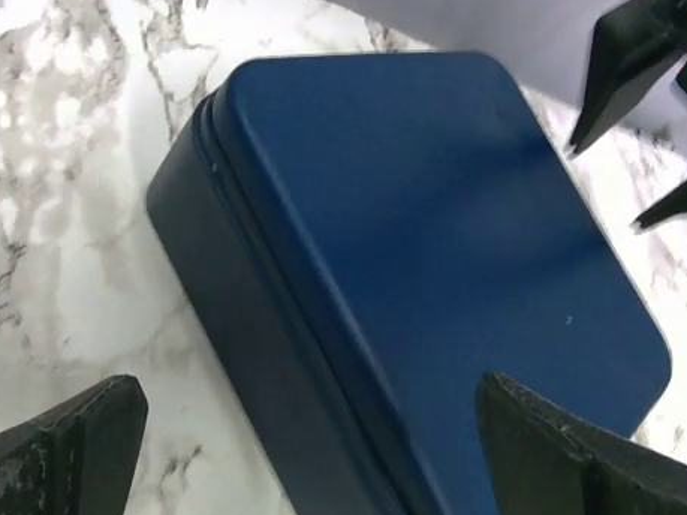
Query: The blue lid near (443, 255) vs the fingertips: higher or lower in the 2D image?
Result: higher
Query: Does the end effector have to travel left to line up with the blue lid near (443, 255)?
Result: no
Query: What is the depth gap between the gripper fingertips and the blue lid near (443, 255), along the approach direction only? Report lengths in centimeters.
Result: 6.9
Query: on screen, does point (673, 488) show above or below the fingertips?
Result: below
